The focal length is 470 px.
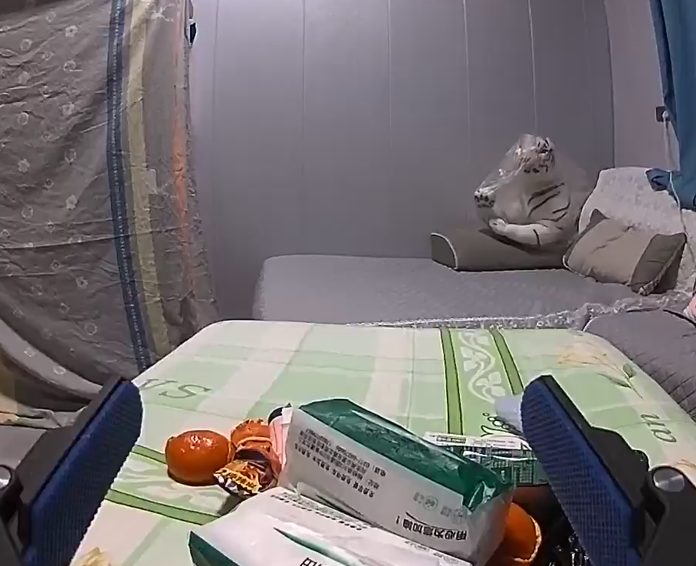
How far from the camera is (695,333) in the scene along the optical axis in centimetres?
106.6

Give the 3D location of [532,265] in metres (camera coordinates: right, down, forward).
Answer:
(0.823, -0.067, 1.993)

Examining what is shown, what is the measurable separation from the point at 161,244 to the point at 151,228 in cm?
6.2

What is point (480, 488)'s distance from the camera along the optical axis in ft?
0.845

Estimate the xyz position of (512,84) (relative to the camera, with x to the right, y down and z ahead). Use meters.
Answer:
(0.846, -0.990, 2.140)

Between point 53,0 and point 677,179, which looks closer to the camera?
point 53,0

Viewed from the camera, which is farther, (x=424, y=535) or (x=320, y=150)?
(x=320, y=150)

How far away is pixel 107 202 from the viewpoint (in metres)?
1.410

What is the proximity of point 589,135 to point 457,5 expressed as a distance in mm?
1021

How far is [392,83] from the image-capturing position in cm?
203.0

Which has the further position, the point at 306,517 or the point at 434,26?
the point at 434,26

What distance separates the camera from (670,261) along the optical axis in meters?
1.505

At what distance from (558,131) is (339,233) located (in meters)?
1.304

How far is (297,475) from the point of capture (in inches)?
12.54

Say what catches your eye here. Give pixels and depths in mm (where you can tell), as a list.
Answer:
- small wrapper (250,475): 358 mm
- flat green box (480,449)

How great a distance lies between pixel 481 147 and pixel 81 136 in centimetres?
177.1

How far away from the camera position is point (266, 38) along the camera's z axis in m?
1.880

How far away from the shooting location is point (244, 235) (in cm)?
206.1
